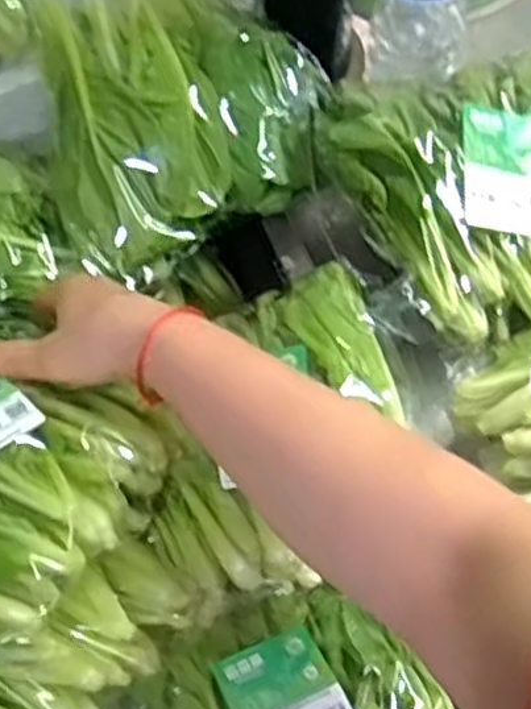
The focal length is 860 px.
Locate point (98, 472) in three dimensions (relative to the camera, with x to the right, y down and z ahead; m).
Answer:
(-0.091, 0.065, 0.464)

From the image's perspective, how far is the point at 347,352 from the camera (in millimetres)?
517

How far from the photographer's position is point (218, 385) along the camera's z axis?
1.357 feet

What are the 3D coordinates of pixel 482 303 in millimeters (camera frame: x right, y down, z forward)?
(135, -29, 550)

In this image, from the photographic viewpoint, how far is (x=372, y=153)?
55.0 centimetres

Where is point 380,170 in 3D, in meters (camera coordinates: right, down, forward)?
(0.069, -0.107, 0.549)

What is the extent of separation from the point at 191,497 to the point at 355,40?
35.2cm

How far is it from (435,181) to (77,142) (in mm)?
221

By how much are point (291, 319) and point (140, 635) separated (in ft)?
0.684

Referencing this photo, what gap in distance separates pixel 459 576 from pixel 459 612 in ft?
0.047

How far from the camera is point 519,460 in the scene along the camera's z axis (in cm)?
48.8

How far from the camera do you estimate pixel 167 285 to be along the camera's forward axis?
633 millimetres

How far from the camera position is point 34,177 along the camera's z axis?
60.1cm

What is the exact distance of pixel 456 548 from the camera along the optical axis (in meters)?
0.346

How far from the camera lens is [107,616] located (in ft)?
1.482

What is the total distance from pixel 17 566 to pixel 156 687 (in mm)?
111

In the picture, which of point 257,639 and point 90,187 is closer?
point 257,639

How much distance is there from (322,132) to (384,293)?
105 millimetres

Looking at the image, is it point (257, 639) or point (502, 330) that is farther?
point (502, 330)

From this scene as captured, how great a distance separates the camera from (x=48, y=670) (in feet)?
1.402
